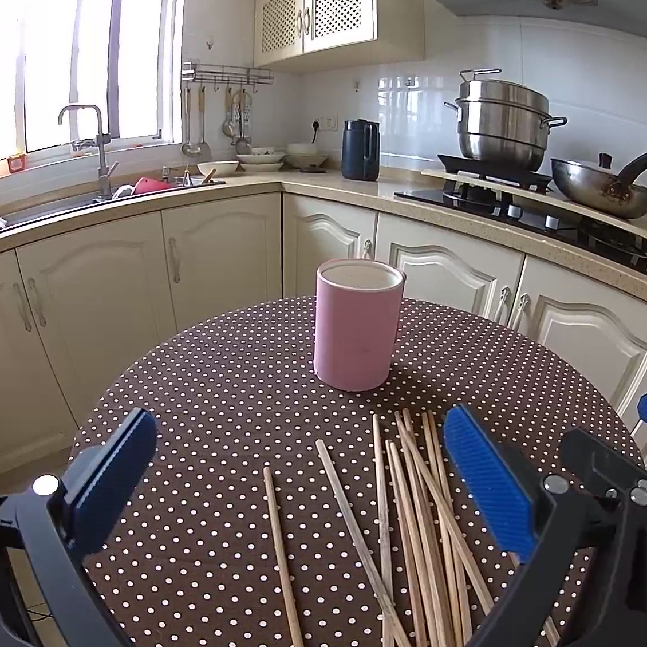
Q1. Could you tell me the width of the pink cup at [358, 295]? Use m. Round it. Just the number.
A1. 0.08

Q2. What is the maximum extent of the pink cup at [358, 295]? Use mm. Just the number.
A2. 136

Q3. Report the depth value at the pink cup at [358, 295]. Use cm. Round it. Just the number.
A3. 30

